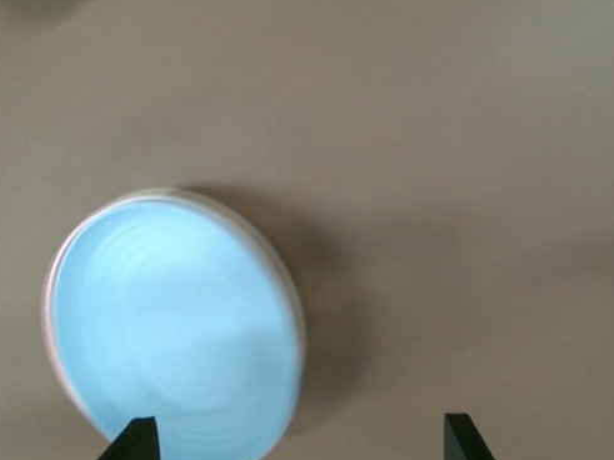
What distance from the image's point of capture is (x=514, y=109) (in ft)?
0.905

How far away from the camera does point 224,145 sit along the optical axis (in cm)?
33.6

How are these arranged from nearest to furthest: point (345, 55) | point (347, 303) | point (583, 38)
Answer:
point (583, 38)
point (345, 55)
point (347, 303)

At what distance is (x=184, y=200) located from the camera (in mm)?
316

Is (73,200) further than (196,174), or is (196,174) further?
(73,200)

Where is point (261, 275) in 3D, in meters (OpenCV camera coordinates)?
(-0.029, 0.029, 0.312)

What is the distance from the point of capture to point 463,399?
31.3 centimetres

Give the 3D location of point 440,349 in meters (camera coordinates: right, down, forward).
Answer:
(0.088, 0.079, 0.312)

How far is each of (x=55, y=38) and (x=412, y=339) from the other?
33.2 cm

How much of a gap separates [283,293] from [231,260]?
0.040 meters

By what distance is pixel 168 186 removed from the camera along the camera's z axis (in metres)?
0.354

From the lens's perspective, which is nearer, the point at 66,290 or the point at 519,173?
the point at 519,173

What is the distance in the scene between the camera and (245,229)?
1.069 ft

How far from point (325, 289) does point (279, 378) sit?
0.066 meters

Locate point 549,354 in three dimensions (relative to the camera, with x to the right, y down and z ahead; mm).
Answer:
(152, 78, 291)

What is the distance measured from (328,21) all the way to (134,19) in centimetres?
13.9

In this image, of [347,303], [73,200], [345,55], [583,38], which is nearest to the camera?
[583,38]

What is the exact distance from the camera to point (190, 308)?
335 millimetres

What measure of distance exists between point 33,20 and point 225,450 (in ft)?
1.102

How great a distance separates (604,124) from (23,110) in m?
0.400

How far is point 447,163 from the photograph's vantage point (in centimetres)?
29.3

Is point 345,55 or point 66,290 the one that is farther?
point 66,290

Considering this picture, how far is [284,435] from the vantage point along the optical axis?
0.359 metres
